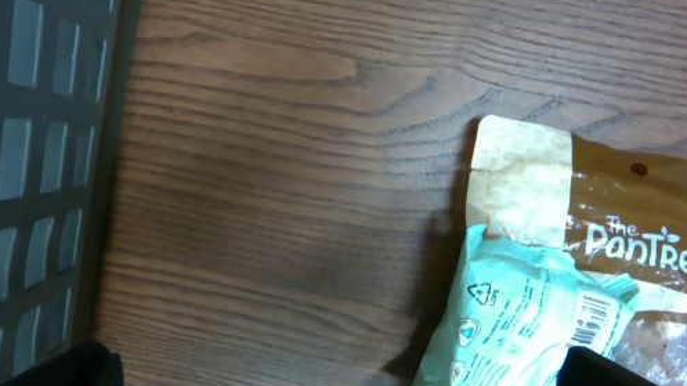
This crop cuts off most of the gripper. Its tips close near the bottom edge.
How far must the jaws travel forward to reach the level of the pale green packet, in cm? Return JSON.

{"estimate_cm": 7.4}

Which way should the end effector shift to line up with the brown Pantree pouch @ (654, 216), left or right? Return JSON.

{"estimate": "right"}

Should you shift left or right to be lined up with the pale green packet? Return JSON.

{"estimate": "right"}

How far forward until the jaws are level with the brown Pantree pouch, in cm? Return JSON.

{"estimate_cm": 10.4}

